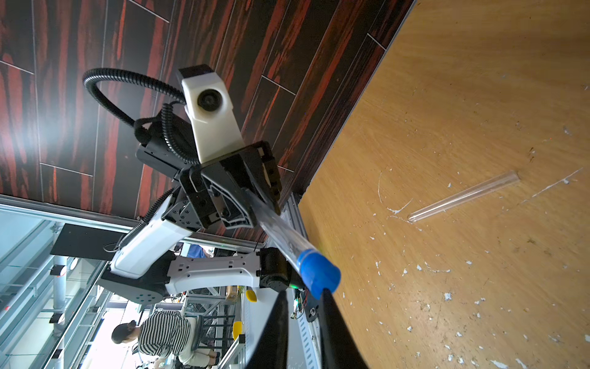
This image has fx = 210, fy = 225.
The real-world width of the blue stopper at (x=320, y=273) is close to 19 mm.
Looking through the camera, the bare tube at (x=509, y=178) is about 263 mm away.
The true length of the blue stopper at (x=320, y=273), not its pixel size, is 27 mm.
